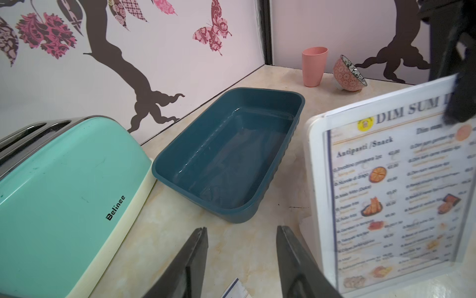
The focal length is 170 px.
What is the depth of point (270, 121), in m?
0.488
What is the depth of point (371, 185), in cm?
14.2
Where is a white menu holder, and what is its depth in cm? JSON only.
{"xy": [390, 164], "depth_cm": 13.8}
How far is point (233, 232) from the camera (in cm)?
29.1
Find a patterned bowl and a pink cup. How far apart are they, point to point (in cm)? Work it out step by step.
Patterned bowl: at (349, 80), depth: about 46.9 cm
Pink cup: at (314, 55), depth: about 51.2 cm
Difference in the image plane: about 11.7 cm
Depth difference = 51.2 - 46.9 = 4.3 cm
Straight-line distance = sqrt(difference in the image plane^2 + depth difference^2) = sqrt(11.7^2 + 4.3^2) = 12.5 cm
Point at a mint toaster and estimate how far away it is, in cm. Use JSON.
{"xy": [76, 178], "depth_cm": 25.1}
